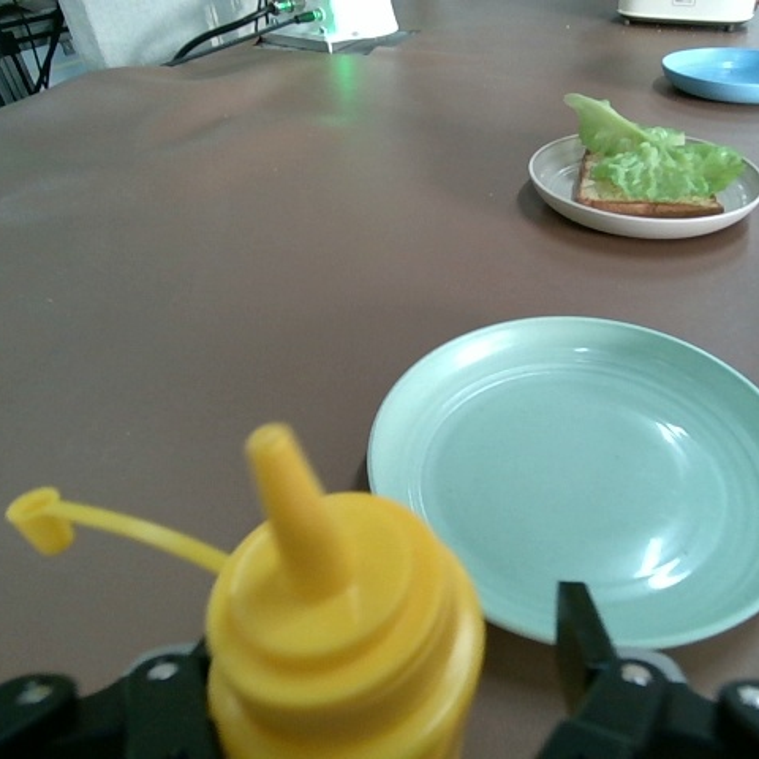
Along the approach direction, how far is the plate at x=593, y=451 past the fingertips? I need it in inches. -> 5.7 inches
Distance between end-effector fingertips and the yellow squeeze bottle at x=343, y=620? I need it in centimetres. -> 6.6 centimetres
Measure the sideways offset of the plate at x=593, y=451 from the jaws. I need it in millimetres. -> 78 millimetres right
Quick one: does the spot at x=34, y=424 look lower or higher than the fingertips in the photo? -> higher
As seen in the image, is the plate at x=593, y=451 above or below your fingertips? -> above
